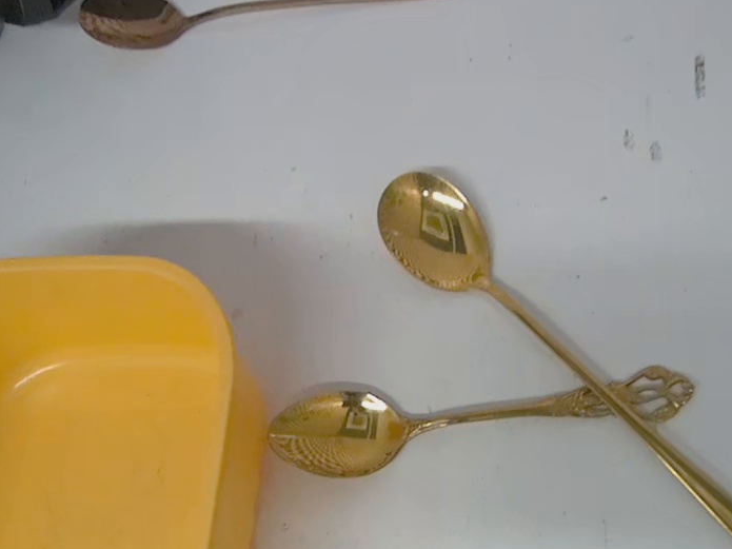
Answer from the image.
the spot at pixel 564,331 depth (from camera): 0.30 meters
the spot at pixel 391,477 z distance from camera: 0.28 meters
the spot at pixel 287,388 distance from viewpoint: 0.30 meters
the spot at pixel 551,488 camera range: 0.27 meters
